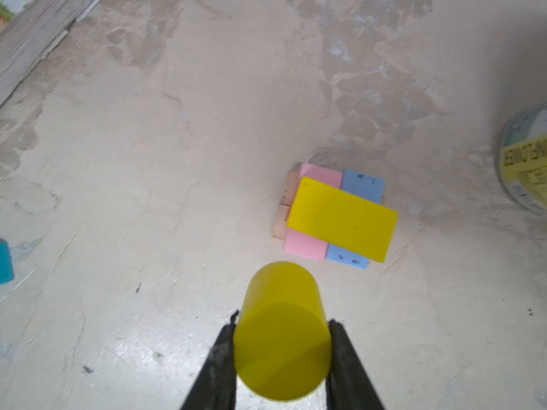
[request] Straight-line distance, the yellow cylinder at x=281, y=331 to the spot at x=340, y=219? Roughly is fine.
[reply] 9 cm
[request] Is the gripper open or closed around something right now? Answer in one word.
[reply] Closed
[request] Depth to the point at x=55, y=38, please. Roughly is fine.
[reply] 23 cm
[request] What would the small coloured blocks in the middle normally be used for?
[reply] Stacking and building in play
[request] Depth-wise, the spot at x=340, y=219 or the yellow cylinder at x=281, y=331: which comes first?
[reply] the yellow cylinder
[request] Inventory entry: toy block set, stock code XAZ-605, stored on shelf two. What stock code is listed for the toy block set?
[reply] The stock code listed is XAZ-605.
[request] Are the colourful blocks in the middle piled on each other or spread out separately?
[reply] They are piled on each other, with a yellow one on top.
